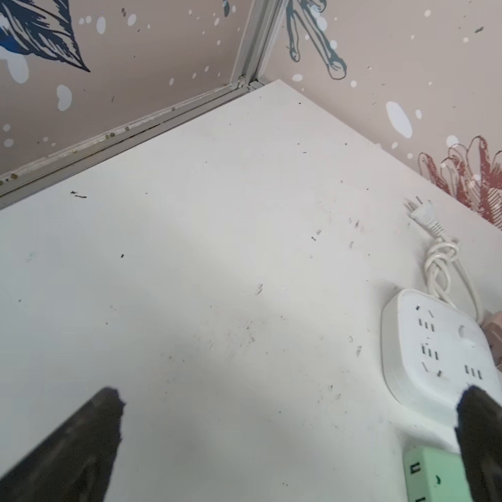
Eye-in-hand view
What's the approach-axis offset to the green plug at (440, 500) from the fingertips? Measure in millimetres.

52 mm

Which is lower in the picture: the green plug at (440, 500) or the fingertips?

the green plug at (440, 500)

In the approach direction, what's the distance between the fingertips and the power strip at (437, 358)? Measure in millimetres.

138 mm

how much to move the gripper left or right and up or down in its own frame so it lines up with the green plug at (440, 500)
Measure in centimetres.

right: 9.7 cm, down: 16.1 cm

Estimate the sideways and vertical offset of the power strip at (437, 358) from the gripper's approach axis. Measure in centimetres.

right: 12.6 cm, down: 14.4 cm

